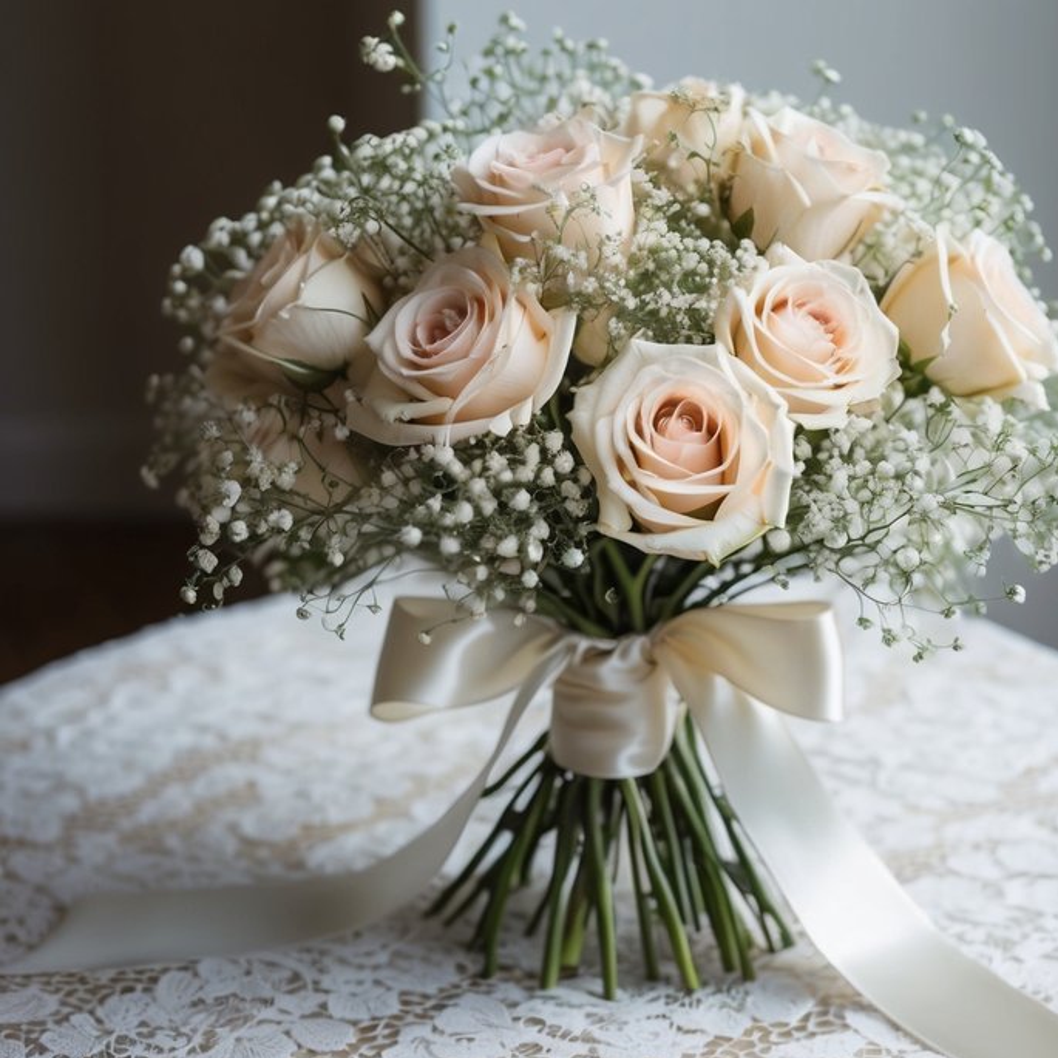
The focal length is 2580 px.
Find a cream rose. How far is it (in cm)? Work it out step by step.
Position in the image: (459, 356)
Edges: (348, 420), (567, 309)
Span in pixels = sqrt((567 - 348)^2 + (420 - 309)^2) = 246 px
Physical span ≈ 6.7 cm
Distance = focal length * physical span / span in pixels = 2580 * 6.7 / 246 = 70.3 cm
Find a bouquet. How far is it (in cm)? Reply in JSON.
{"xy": [626, 422], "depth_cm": 69.3}
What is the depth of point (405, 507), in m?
0.74
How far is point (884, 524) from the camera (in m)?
0.73
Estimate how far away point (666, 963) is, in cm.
79.2
